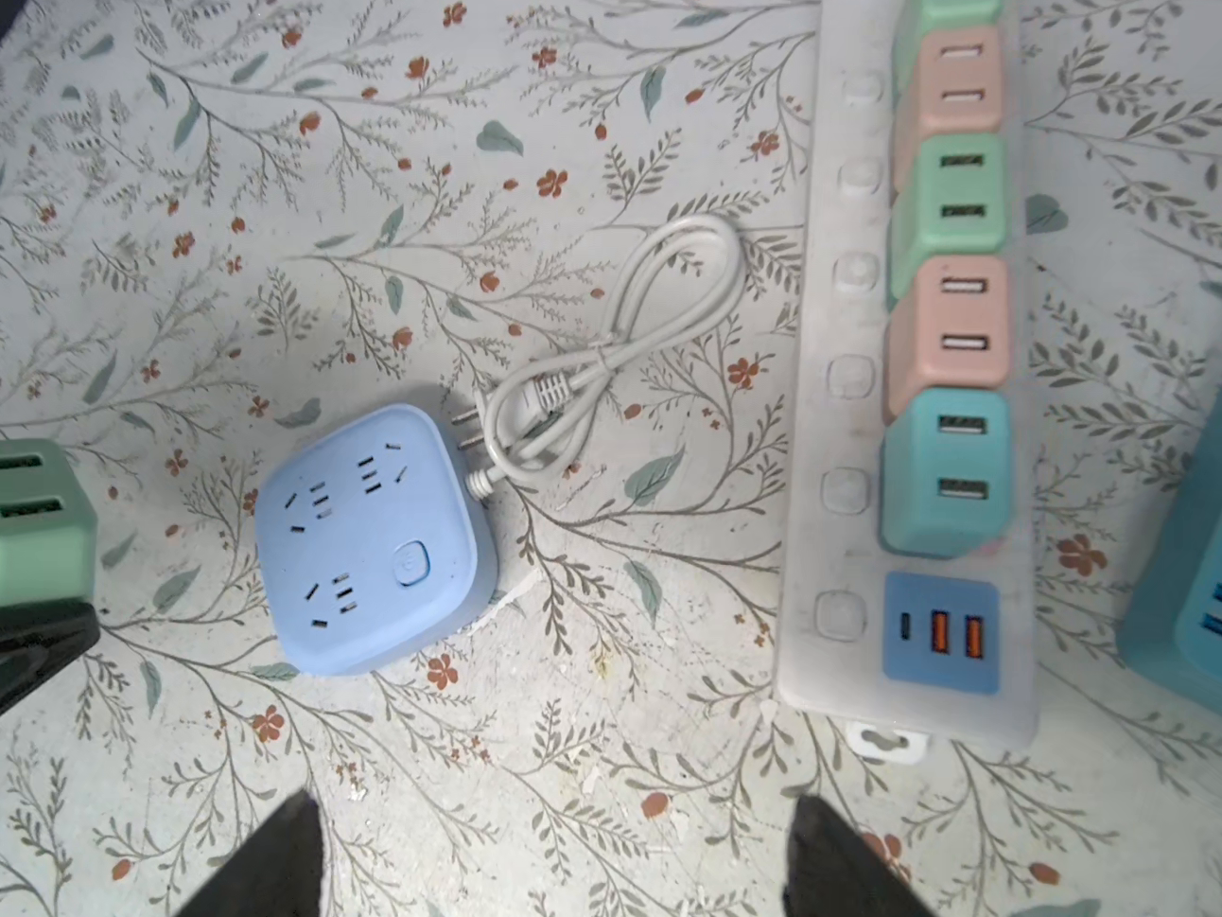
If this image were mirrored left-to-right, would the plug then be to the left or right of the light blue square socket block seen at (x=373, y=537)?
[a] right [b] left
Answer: a
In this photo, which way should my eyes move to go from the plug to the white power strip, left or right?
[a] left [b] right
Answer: b
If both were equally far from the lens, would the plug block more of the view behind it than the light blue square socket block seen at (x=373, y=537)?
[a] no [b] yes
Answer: a
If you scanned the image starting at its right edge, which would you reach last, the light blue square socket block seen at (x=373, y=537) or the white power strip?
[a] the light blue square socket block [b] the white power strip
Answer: a
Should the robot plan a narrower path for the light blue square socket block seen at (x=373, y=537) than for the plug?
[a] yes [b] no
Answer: b
